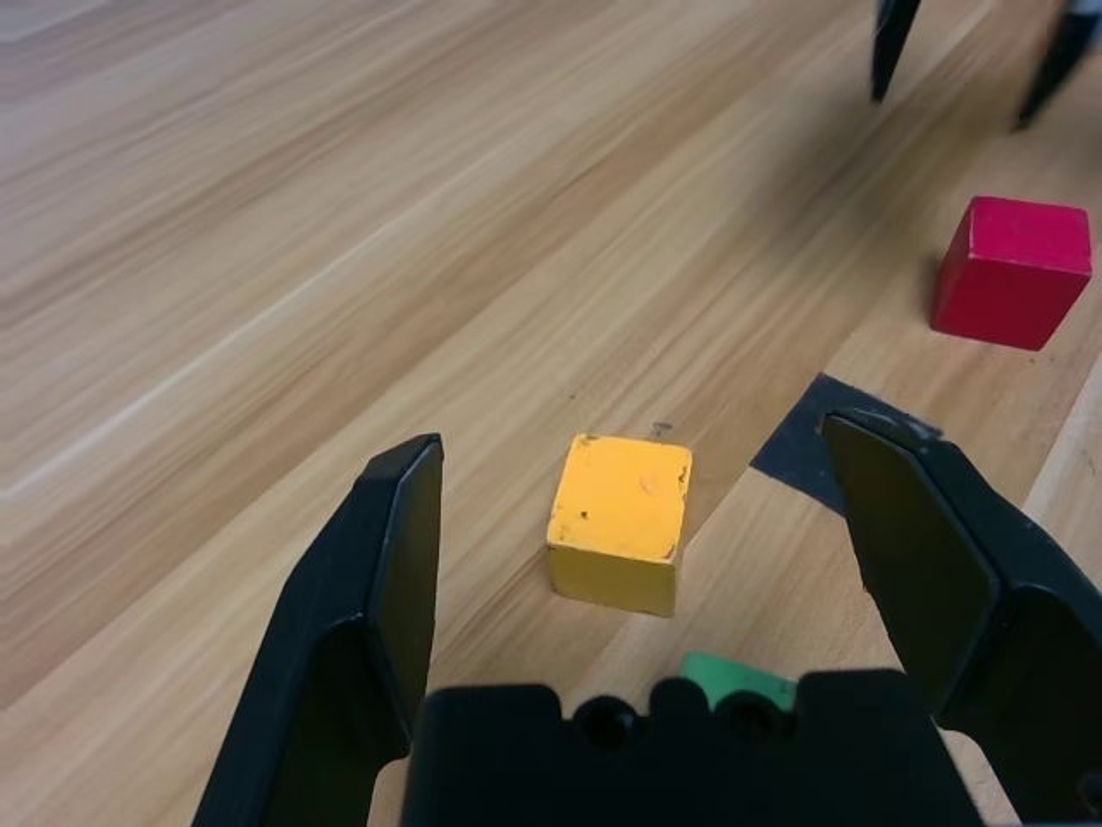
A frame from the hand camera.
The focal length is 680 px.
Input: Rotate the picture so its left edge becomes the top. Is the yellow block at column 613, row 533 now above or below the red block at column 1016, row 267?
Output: Above
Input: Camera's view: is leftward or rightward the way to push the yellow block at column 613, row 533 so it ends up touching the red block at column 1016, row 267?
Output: Rightward
